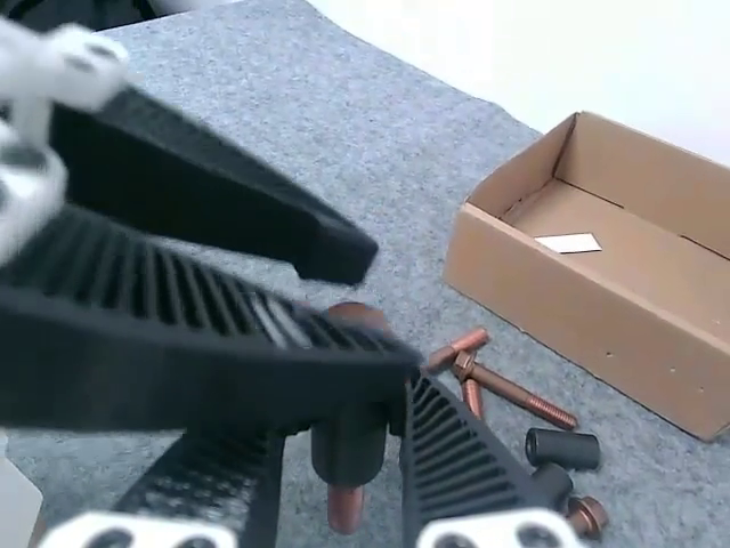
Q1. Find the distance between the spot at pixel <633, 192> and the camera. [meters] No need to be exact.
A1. 0.43 m

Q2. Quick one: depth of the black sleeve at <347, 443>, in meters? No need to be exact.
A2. 0.12 m

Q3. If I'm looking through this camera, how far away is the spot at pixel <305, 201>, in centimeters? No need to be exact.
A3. 11 cm

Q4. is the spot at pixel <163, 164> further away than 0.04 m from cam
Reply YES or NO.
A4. YES

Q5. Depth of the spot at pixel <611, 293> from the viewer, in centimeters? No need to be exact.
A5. 28 cm

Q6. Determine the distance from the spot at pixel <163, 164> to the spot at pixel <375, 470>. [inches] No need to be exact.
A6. 4 in

